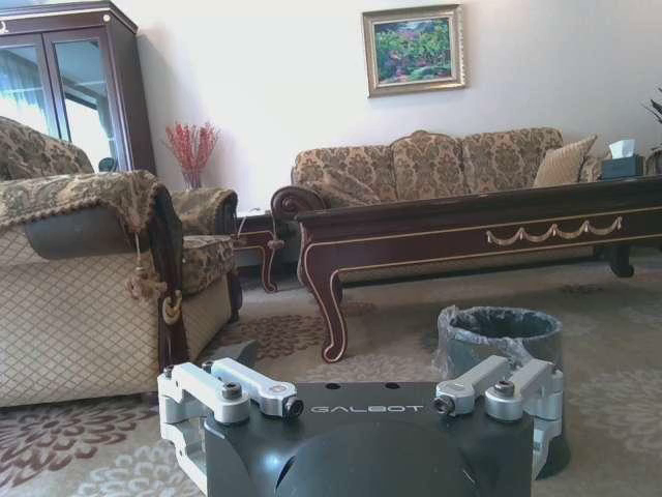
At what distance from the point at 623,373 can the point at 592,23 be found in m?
3.30

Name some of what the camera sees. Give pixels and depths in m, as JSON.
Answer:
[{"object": "framed landscape painting", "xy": [413, 50], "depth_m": 3.221}]

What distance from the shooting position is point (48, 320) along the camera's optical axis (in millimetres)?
1116

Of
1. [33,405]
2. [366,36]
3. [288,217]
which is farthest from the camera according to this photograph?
[366,36]

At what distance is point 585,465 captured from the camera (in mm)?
744

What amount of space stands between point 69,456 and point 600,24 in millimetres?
4245

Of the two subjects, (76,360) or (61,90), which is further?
(61,90)

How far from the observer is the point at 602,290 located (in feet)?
6.15

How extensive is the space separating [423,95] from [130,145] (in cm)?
226.4

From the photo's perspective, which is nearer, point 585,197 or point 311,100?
point 585,197

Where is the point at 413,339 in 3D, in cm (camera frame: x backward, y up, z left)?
(-150.8, -31.6, -29.8)

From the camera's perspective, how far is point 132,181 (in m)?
1.03

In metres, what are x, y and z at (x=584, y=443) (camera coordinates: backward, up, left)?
(-0.808, -0.379, -0.504)

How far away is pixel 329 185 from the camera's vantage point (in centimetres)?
255.4

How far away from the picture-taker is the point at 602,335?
4.379ft

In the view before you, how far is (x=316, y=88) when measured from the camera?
3.25 m

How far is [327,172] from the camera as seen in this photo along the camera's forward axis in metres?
2.59

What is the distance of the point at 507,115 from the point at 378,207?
260.5cm
